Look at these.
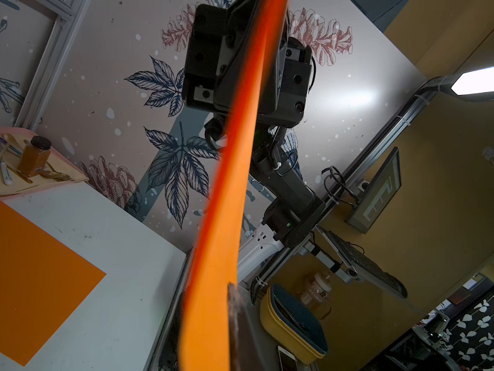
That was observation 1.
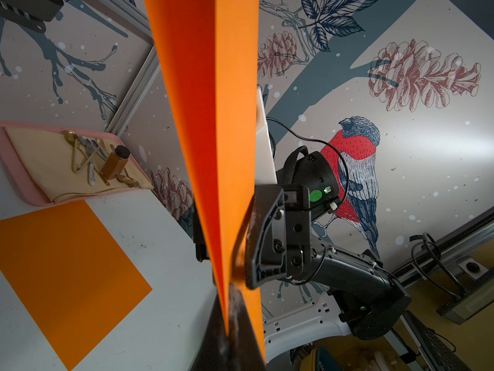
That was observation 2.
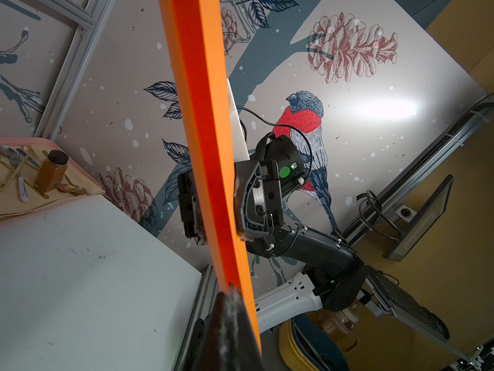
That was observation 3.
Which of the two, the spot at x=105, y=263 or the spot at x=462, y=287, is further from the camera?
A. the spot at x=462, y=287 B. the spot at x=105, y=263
A
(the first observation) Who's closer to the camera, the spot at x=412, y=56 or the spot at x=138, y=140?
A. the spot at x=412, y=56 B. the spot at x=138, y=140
B
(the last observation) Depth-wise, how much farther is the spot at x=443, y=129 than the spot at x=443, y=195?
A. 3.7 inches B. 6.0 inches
A
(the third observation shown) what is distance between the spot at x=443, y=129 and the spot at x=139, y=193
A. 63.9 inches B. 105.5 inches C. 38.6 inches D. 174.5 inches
C
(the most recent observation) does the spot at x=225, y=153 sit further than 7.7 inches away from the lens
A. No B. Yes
A
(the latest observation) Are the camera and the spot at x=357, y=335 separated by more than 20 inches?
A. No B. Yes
B
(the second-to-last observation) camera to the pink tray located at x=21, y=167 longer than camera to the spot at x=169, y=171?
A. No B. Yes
A
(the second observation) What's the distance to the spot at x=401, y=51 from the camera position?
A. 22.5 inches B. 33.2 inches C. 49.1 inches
A
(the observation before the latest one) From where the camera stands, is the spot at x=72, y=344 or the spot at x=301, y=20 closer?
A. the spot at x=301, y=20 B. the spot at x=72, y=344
B
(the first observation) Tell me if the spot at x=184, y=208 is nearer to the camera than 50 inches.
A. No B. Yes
B
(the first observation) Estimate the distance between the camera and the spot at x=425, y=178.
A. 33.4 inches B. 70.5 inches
A
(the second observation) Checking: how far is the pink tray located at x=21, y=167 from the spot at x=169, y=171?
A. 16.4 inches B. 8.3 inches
A
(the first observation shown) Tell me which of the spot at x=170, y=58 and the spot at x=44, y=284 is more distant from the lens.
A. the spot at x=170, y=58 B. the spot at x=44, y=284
A
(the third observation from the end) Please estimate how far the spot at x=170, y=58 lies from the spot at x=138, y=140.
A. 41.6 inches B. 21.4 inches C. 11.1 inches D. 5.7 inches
C
